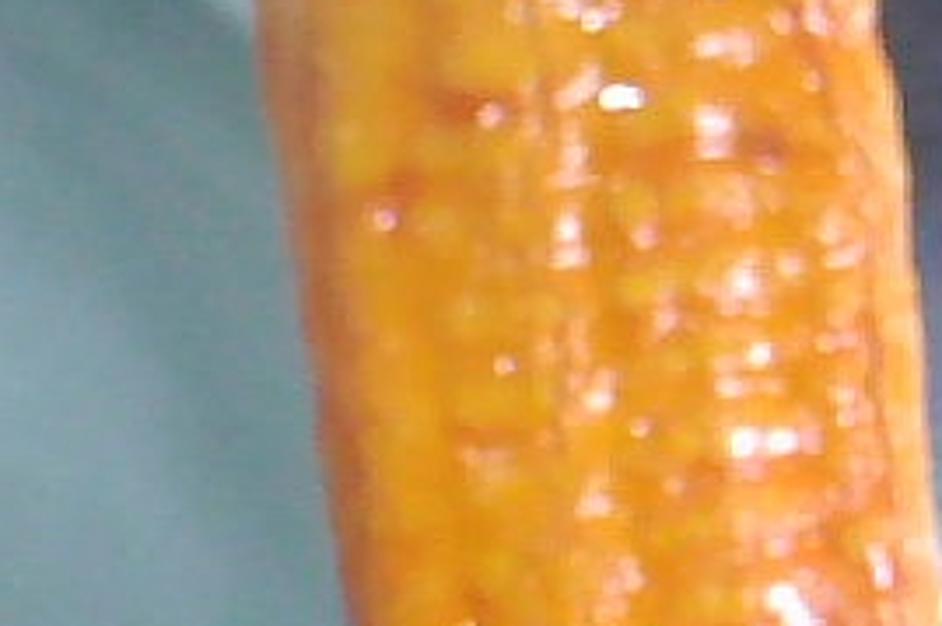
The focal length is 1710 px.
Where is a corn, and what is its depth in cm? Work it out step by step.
Position in the image: (583, 99)
Opposite edges: (337, 524), (927, 447)
Apparent size = √((927 - 337)² + (524 - 447)²) = 595 px
True size ≈ 3.0 cm
Depth = focal length · true size / apparent size = 1710 · 3.0 / 595 = 8.6 cm
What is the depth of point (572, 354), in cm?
8.1
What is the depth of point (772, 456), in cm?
8.3
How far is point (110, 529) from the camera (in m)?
0.181
